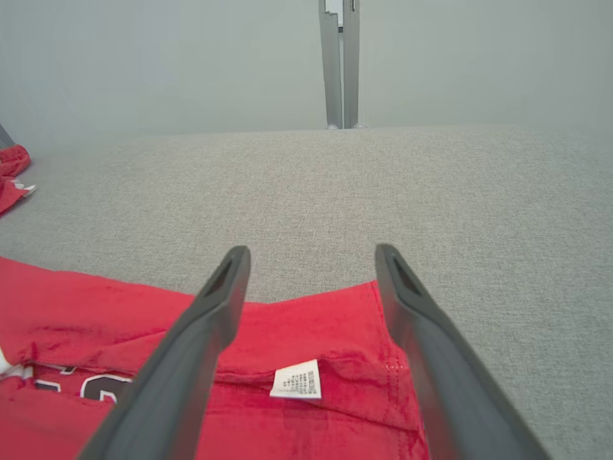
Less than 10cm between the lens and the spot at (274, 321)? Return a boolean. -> False
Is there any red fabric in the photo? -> Yes, red fabric lies across the lower part of the photo.
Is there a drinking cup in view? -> No, there isn't.
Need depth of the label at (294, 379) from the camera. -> The range from the camera to the label at (294, 379) is 17.5cm.
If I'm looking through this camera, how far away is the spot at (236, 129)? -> The spot at (236, 129) sits 80.4cm from the camera.
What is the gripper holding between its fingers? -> The gripper's fingers are open and nothing is held between them.
